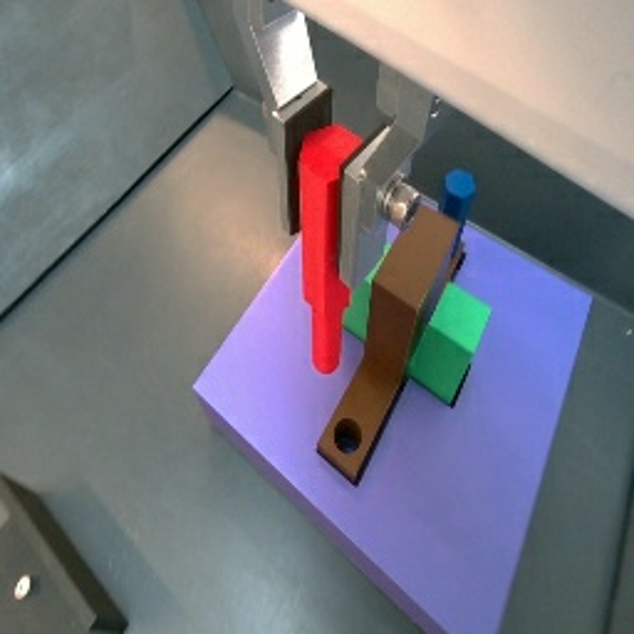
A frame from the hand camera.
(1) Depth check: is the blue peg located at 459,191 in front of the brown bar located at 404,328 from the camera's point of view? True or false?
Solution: false
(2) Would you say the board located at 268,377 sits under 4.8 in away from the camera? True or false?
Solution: false
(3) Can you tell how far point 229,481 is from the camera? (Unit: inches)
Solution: 12.4 in
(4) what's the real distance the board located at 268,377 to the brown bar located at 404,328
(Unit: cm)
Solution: 11.0 cm
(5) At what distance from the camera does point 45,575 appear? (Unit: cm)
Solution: 28.5 cm
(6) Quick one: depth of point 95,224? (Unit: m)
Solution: 0.441 m
